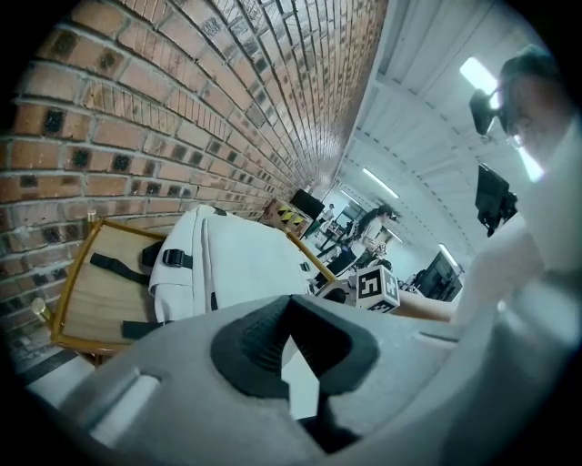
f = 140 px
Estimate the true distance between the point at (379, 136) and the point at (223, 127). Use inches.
It's about 125.7 inches.

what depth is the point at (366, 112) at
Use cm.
Somewhere near 184.2 centimetres.

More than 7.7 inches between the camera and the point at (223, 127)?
yes

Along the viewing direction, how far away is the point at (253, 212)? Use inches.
Depth: 41.4 inches.

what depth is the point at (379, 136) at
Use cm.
Roughly 220.6 centimetres from the viewpoint.

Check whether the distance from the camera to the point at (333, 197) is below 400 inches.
yes

